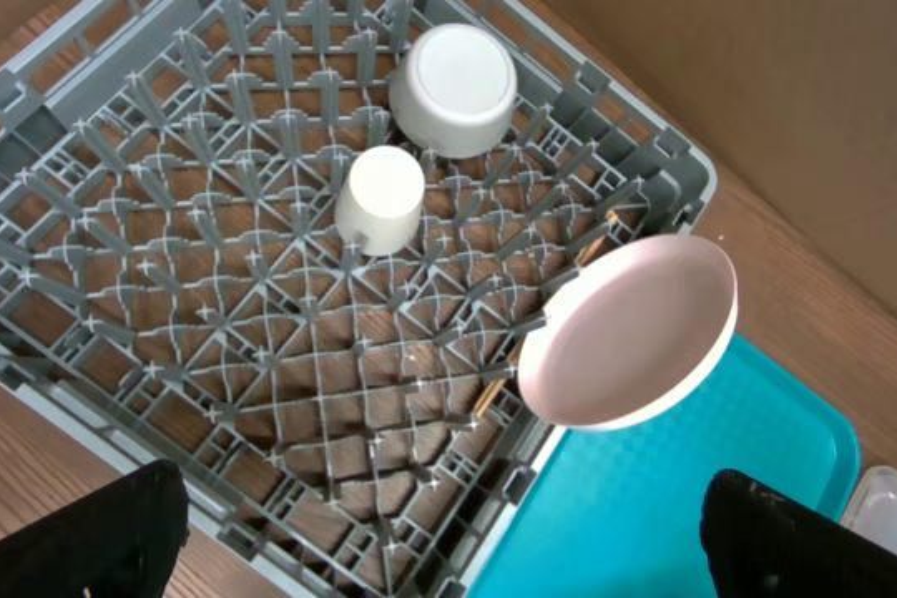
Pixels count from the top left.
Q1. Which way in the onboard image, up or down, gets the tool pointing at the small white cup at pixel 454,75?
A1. Up.

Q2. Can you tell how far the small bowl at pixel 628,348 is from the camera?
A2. 0.414 metres.

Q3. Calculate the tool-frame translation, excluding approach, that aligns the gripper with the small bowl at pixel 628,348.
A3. 0.140 metres right; 0.143 metres down.

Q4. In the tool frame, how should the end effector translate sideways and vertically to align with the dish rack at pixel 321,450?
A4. 0.109 metres left; 0.252 metres down.

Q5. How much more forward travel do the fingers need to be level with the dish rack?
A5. 0.293 metres.

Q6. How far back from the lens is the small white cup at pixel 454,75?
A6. 0.457 metres.

